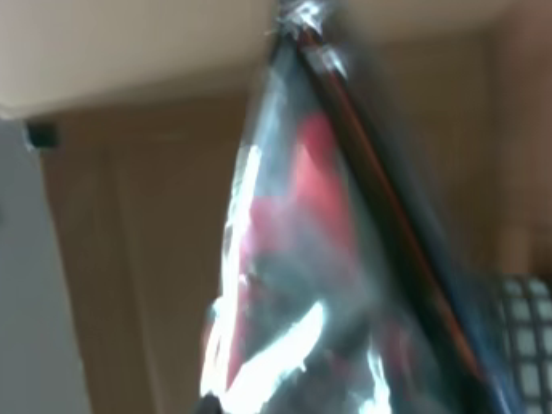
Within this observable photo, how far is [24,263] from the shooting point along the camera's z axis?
251.2 centimetres

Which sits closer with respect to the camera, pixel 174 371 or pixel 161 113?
pixel 161 113

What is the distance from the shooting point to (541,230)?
0.622 meters

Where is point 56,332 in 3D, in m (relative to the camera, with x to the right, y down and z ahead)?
(-1.097, 0.629, 2.508)

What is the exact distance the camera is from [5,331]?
8.298 ft

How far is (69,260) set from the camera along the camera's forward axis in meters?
0.952

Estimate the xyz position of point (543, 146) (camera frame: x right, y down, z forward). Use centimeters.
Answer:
(29.5, -6.6, 59.8)

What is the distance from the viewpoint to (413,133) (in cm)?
81.2

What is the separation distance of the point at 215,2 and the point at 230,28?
0.095m

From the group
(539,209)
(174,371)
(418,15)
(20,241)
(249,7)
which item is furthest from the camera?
(20,241)

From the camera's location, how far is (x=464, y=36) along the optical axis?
0.780 meters

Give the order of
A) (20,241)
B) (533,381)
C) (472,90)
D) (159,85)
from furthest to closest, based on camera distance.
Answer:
(20,241) → (159,85) → (472,90) → (533,381)

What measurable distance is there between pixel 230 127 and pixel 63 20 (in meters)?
0.385

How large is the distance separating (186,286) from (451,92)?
21.26 inches

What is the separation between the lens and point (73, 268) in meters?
0.953

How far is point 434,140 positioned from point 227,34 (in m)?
0.356

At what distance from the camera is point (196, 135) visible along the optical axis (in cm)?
88.6

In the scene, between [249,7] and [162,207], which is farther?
[162,207]

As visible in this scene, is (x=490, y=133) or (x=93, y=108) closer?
(x=490, y=133)

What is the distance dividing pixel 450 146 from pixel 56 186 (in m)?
0.677

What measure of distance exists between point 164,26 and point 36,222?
2.204 m

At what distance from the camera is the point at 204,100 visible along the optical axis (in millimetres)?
875

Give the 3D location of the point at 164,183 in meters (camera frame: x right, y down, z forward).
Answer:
(-0.197, -0.041, 0.907)
